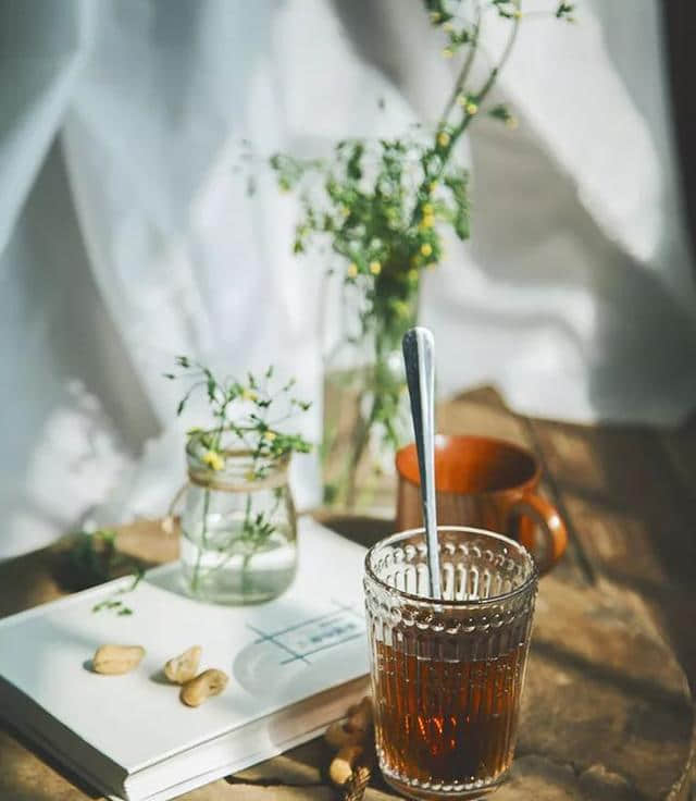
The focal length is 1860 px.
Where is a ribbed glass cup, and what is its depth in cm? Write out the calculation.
Location: (447, 658)
Edges: (443, 798), (454, 526)
Size in pixels = √((454 − 443)² + (798 − 526)²) = 272 px
Physical size ≈ 13.4 cm
Depth = focal length × physical size / size in pixels = 1860 × 13.4 / 272 = 91.6 cm
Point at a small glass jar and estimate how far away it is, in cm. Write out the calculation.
Location: (237, 526)
Edges: (228, 450), (246, 602)
Size in pixels = √((246 − 228)² + (602 − 450)²) = 153 px
Physical size ≈ 8.7 cm
Depth = focal length × physical size / size in pixels = 1860 × 8.7 / 153 = 105.8 cm
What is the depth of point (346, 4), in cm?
137.2
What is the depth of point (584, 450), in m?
1.514
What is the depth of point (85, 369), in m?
1.273
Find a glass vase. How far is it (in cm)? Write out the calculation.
Location: (365, 403)
Edges: (357, 514), (372, 298)
Size in pixels = √((372 − 357)² + (514 − 298)²) = 217 px
Physical size ≈ 14.5 cm
Depth = focal length × physical size / size in pixels = 1860 × 14.5 / 217 = 124.3 cm
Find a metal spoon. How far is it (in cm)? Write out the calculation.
Location: (425, 435)
Edges: (417, 327), (436, 596)
Size in pixels = √((436 − 417)² + (596 − 327)²) = 270 px
Physical size ≈ 13.6 cm
Depth = focal length × physical size / size in pixels = 1860 × 13.6 / 270 = 93.7 cm
